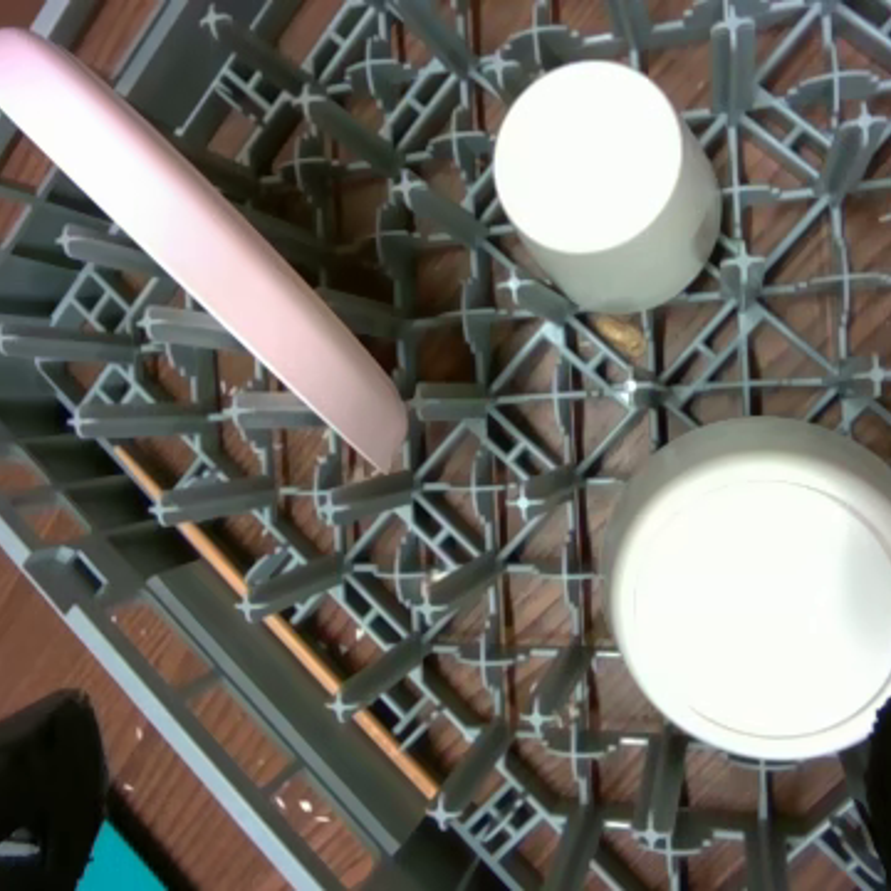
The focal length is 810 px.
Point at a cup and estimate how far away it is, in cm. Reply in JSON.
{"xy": [607, 189], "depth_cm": 23.8}
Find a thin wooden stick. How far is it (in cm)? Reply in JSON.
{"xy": [139, 473], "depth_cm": 40.7}
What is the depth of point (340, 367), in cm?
21.4
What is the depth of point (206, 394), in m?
0.404
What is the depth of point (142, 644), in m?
0.358
